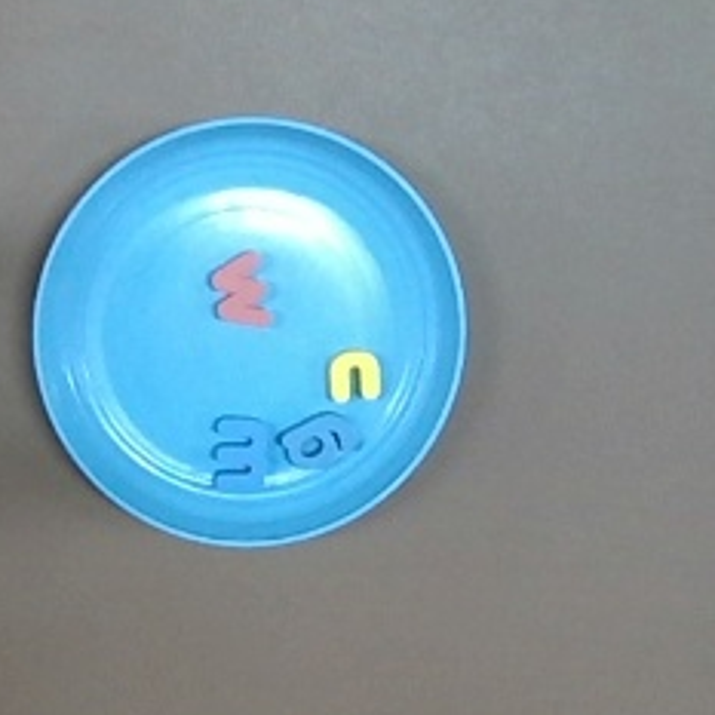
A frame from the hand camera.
Planning a pinch grasp: is the blue plate seen at (253, 332) narrower than the 120 millimeters finger gap? Return JSON.
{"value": false}
